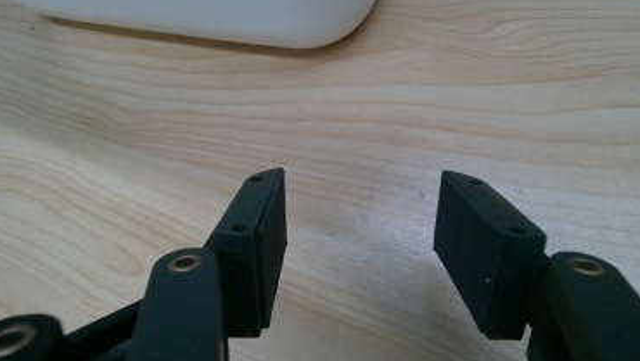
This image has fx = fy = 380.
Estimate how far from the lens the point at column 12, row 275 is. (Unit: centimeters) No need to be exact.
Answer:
The point at column 12, row 275 appears at a camera distance of 16 cm.
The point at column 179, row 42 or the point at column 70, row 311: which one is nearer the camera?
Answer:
When the point at column 179, row 42 and the point at column 70, row 311 are compared by distance to the camera, the closer is the point at column 70, row 311.
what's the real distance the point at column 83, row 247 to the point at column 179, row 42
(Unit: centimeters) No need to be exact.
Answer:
The segment joining the point at column 83, row 247 and the point at column 179, row 42 has a length of 12 cm.
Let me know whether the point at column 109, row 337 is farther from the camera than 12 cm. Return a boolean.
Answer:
false
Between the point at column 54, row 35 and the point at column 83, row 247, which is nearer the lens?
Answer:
In the depth comparison of the point at column 83, row 247 and the point at column 54, row 35, the closer one is the point at column 83, row 247.
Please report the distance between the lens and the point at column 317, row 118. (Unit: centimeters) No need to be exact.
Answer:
The scene depth at the point at column 317, row 118 is 16 cm.
